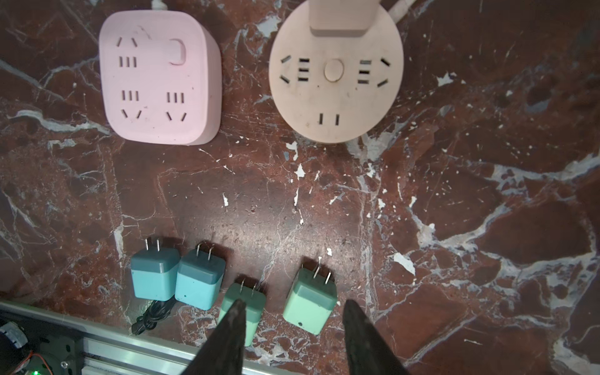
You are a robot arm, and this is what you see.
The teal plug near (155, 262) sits 18.4 centimetres from the gripper's fingertips.
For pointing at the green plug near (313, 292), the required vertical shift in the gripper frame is down.
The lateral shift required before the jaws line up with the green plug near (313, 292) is 2.2 centimetres to the right.
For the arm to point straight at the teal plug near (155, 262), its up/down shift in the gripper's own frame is 7.1 centimetres down.
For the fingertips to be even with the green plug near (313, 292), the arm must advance 7.4 centimetres.
